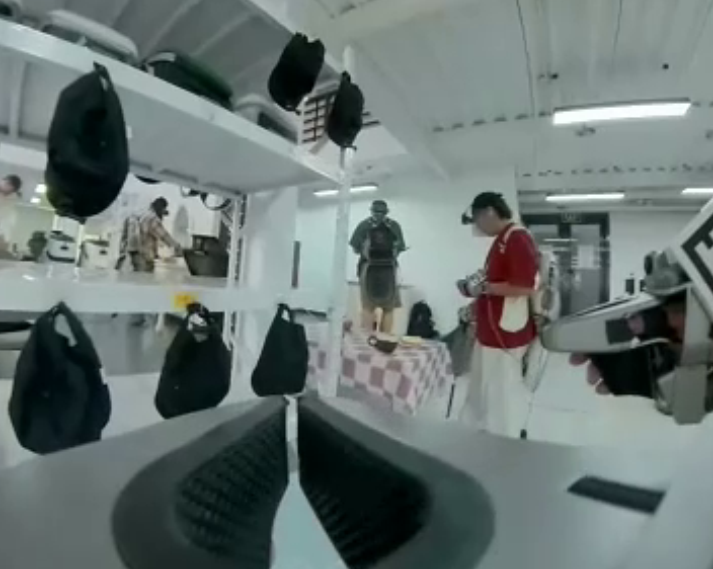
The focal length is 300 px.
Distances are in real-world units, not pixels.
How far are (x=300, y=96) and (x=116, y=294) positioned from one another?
0.739 m

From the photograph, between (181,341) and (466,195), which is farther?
(466,195)

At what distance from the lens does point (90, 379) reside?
0.362 meters

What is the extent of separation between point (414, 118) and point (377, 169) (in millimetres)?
1369

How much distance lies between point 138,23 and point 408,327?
4371 mm

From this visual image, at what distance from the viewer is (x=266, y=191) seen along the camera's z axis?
1264 mm

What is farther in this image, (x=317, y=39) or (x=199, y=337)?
(x=317, y=39)

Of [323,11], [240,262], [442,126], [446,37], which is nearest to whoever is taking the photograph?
[240,262]

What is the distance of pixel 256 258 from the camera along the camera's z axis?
1350mm

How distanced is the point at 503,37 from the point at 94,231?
19.669ft

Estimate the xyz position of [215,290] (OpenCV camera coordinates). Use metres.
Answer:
(-0.306, 0.018, 0.623)

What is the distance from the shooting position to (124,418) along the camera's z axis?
66.7cm

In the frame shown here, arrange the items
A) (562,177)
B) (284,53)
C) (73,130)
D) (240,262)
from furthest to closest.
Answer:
(562,177), (240,262), (284,53), (73,130)

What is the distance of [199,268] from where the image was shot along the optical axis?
252.3 centimetres

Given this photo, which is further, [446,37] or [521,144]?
[521,144]

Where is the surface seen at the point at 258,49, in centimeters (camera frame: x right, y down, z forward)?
(-30.9, -82.6, 84.7)

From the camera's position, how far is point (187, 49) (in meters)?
0.802

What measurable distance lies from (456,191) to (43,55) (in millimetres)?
4659

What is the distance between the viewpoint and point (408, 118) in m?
3.028

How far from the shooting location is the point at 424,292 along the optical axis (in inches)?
176.29

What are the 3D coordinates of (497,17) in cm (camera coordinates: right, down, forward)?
(108.7, -178.0, 164.7)

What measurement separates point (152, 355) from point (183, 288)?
3251mm

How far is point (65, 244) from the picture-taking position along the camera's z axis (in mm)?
3701
